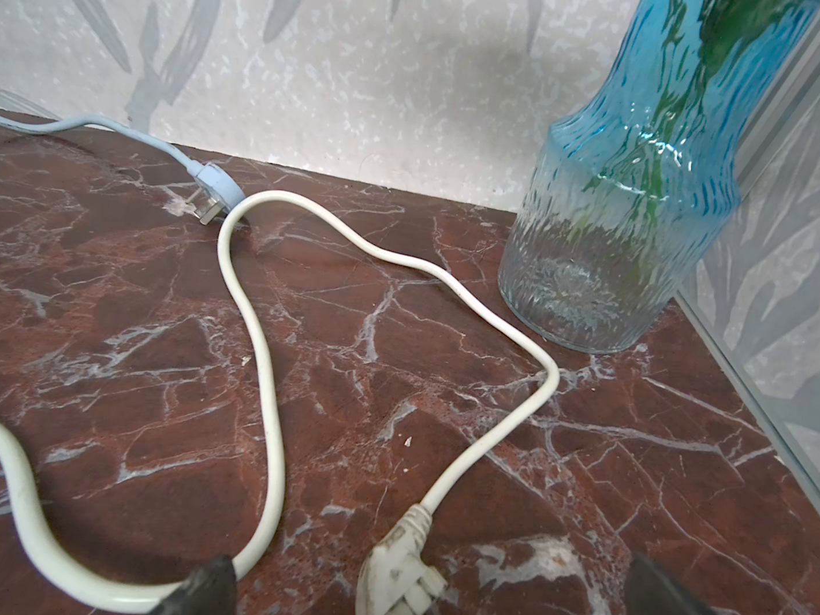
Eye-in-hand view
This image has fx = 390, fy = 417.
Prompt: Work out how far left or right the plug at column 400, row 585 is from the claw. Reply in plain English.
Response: That's 0.4 in to the left.

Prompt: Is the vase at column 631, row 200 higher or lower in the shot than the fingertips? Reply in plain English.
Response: In the shot, the vase at column 631, row 200 appears higher than the fingertips.

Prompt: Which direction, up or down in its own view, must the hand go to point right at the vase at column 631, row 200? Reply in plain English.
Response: Go up.

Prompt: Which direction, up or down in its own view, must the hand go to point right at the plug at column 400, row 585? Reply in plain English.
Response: It has to go down to point at the plug at column 400, row 585.

